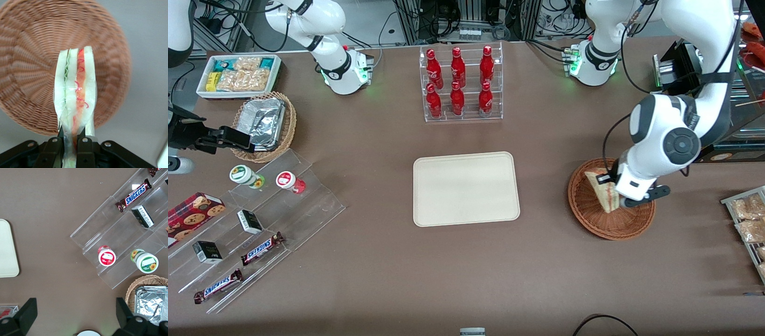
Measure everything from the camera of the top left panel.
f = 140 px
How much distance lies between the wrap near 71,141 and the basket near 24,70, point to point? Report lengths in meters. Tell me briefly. The straight-line distance between the wrap near 71,141 and the basket near 24,70 is 0.232 m.
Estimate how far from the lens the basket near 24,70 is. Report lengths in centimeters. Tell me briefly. Along the camera's viewing axis, the basket near 24,70 is 31.1 cm out.
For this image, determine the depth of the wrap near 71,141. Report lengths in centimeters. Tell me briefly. Measured from the camera, the wrap near 71,141 is 13.9 cm away.
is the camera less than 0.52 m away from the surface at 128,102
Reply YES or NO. YES
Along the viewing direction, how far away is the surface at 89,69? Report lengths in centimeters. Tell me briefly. The range from the camera to the surface at 89,69 is 18.1 cm.
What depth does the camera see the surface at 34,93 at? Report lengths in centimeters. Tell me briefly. The surface at 34,93 is at a depth of 32.6 cm.
